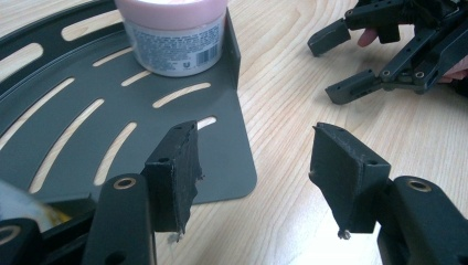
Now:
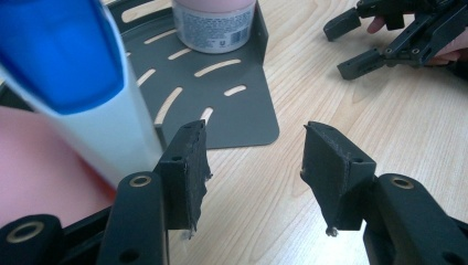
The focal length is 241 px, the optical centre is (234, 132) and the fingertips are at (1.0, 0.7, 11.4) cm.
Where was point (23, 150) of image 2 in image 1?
out of view
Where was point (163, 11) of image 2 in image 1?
[117, 26]
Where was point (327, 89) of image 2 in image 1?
[314, 117]
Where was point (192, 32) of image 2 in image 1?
[148, 53]
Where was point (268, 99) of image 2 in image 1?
[243, 135]
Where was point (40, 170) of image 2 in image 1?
out of view
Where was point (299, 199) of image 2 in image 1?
out of view
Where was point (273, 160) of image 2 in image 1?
[254, 208]
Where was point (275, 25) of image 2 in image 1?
[252, 39]
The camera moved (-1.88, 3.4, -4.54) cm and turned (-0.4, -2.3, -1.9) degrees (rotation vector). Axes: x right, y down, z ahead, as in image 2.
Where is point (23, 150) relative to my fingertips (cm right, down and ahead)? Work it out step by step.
Same point in image 1: out of view, so can't triangulate
Estimated depth: about 9.4 cm
Right of the camera = (x - centre x) * depth / focal length = (23 - 234) * 9.4 / 241 = -8.2 cm
Down from the camera = (y - centre y) * depth / focal length = (150 - 132) * 9.4 / 241 = 0.7 cm
From the fingertips = (right, down, depth) - fingertips = (-8.2, 0.7, 9.4) - (1.0, 0.7, 11.4) = (-9.2, 0.0, -2.0) cm
If I closed now, would that point be between the fingertips? no
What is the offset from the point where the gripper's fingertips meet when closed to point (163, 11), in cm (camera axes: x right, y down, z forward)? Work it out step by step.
Same point in image 1: (117, 26)
Lens distortion: small
Without the rotation = (117, 26) rotated by (0.4, 2.3, 1.9) degrees = (132, 22)
Disparity in x = 132 - 163 = -31 px
Pixels from centre = 132 - 234 = -102 px
Depth = (focal length * move right - pixels from centre * move ahead) / disparity = (241 * (-1.88) - (-102) * (-4.54)) / (-31) = (-453.08 - 463.08) / (-31) = -916.16 / (-31) = 29.6 cm
Right of the camera: about -8.7 cm
Down from the camera: about -15.1 cm
From the fingertips = (right, down, depth) - fingertips = (-8.7, -15.1, 29.6) - (1.0, 0.7, 11.4) = (-9.7, -15.8, 18.2) cm
If I closed now, would that point be between the fingertips? no
